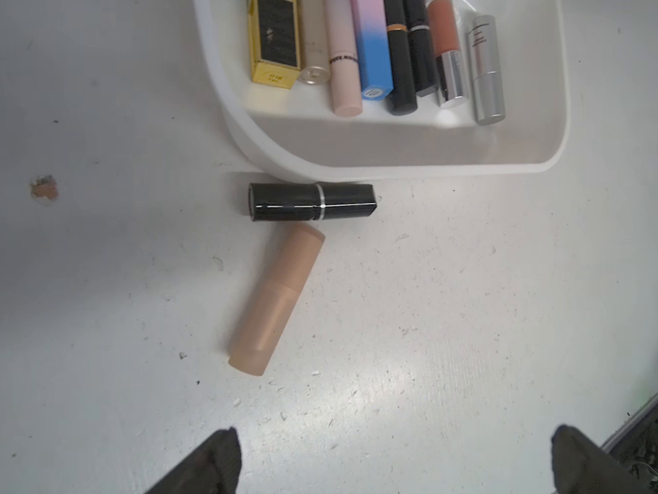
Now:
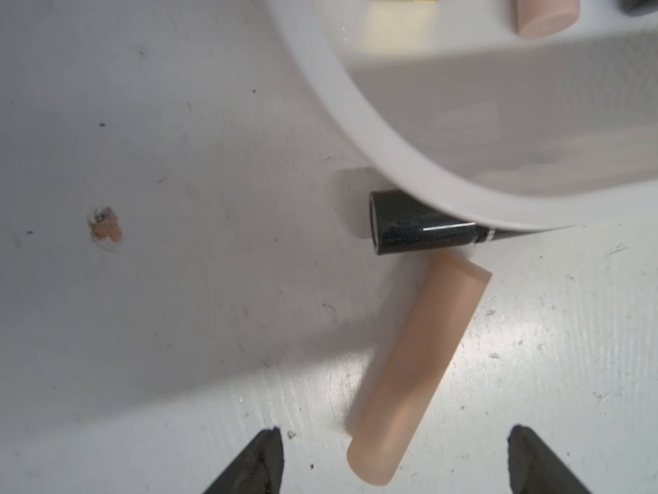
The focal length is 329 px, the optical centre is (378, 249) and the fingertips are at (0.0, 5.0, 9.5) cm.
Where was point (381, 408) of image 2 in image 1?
[255, 320]
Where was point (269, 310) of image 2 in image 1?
[171, 259]
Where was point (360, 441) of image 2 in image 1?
[238, 351]
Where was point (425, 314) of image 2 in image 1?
[284, 261]
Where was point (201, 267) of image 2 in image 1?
[121, 224]
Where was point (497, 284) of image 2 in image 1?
[332, 251]
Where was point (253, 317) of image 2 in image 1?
[159, 262]
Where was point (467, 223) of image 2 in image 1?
[310, 205]
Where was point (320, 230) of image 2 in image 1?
[214, 208]
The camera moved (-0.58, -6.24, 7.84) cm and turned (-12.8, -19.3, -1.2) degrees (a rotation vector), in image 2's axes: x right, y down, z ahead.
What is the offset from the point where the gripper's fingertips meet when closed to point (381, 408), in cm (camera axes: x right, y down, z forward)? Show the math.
Match in image 1: (255, 320)
Lens distortion: small
With the camera's turn undone = (255, 320) rotated by (12.8, 19.3, 1.2) degrees = (372, 241)
Disparity in y = 241 - 408 = -167 px
Pixels from centre = 241 - 249 = -8 px
Depth = (focal length * move down - pixels from centre * move ahead) / disparity = (329 * (-6.24) - (-8) * 7.84) / (-167) = (-2052.96 - (-62.72)) / (-167) = -1990.24 / (-167) = 11.9 cm
Right of the camera ~ 0.1 cm
Down from the camera ~ 5.4 cm
Offset = (right, down, depth) - fingertips = (0.1, 5.4, 11.9) - (0.0, 5.0, 9.5) = (0.1, 0.4, 2.4) cm
If I closed now, would that point be between the fingertips? no
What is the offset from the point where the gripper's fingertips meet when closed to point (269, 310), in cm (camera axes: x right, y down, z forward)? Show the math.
Match in image 1: (171, 259)
Lens distortion: small
With the camera's turn undone = (171, 259) rotated by (12.8, 19.3, 1.2) degrees = (301, 185)
Disparity in y = 185 - 310 = -125 px
Pixels from centre = 185 - 249 = -64 px
Depth = (focal length * move down - pixels from centre * move ahead) / disparity = (329 * (-6.24) - (-64) * 7.84) / (-125) = (-2052.96 - (-501.76)) / (-125) = -1551.2 / (-125) = 12.4 cm
Right of the camera = (x - centre x) * depth / focal length = (269 - 378) * 12.4 / 329 = -4.1 cm
Down from the camera = (y - centre y) * depth / focal length = (310 - 249) * 12.4 / 329 = 2.3 cm
Offset = (right, down, depth) - fingertips = (-4.1, 2.3, 12.4) - (0.0, 5.0, 9.5) = (-4.1, -2.7, 2.9) cm
If I closed now, would that point be between the fingertips? no
